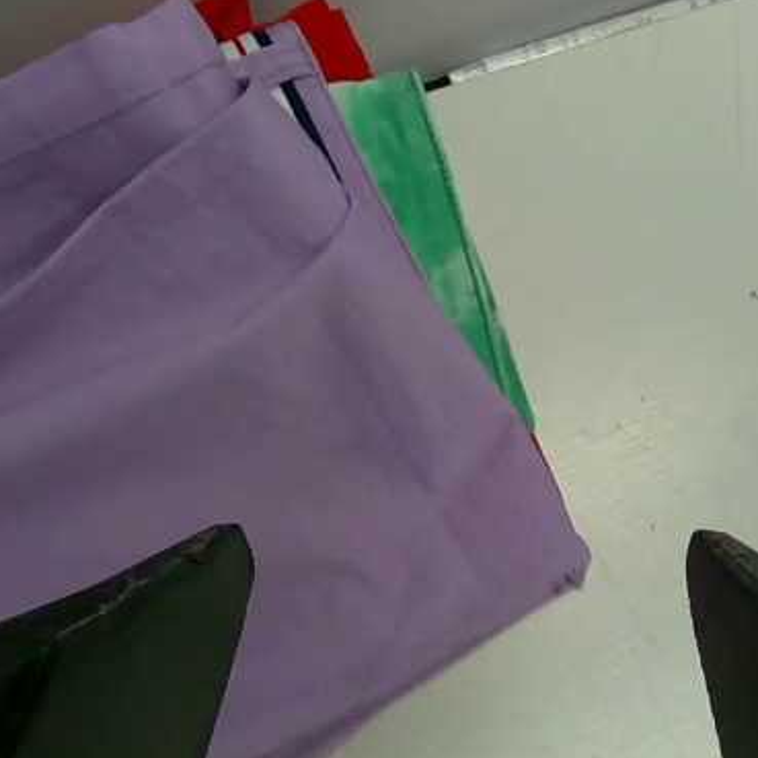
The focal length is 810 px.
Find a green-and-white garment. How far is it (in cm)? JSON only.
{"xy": [438, 226], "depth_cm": 30.8}
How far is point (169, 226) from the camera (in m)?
0.241
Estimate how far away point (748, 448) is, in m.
0.424
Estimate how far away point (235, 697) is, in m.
0.249
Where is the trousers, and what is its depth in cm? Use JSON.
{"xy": [163, 368], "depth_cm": 24.6}
